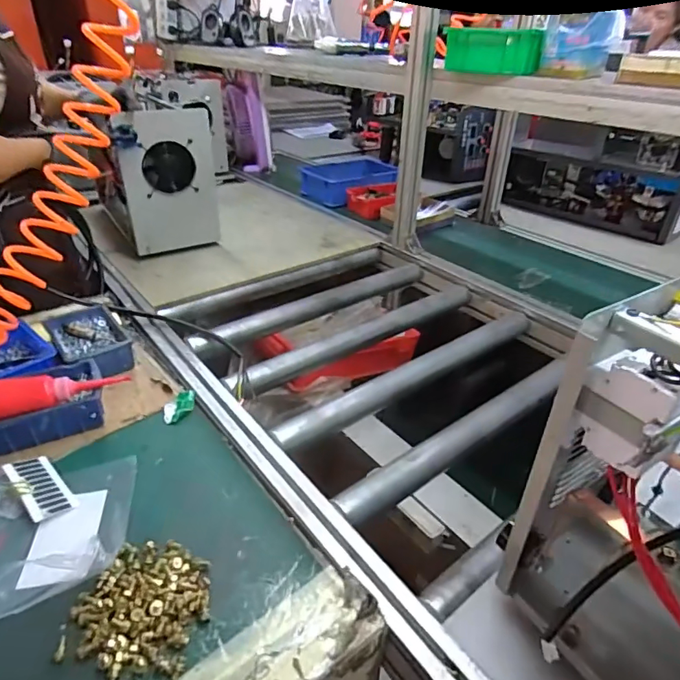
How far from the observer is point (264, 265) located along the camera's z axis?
3.724 feet

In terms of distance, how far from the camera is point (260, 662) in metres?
0.402

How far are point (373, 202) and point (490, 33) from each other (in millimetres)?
575

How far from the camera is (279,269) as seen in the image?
1.126 m

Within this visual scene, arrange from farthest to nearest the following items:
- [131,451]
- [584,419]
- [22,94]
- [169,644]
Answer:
1. [22,94]
2. [131,451]
3. [169,644]
4. [584,419]

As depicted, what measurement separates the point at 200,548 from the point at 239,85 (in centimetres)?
179.3

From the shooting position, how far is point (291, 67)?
143.1 cm

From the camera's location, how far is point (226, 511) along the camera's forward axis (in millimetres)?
531

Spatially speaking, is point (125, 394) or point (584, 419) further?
point (125, 394)

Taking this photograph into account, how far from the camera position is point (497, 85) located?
92.9 cm

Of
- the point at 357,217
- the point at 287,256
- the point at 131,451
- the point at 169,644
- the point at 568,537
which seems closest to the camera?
the point at 169,644

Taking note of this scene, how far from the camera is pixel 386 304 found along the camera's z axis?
4.363 ft

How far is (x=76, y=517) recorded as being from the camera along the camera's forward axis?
0.518 meters

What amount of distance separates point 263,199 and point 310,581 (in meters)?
1.262

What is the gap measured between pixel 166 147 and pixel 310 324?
0.522 m

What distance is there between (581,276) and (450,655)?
91.3cm

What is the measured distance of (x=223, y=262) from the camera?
113.6 centimetres

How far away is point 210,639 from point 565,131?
1566 millimetres

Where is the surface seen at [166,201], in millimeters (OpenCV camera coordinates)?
(-395, -315, 1099)

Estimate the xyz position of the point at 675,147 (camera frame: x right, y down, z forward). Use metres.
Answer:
(0.888, -0.508, 1.275)

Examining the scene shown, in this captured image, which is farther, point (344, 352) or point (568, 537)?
point (344, 352)

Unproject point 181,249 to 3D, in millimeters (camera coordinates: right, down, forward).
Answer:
(-386, -221, 1170)

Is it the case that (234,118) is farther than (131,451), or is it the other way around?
(234,118)
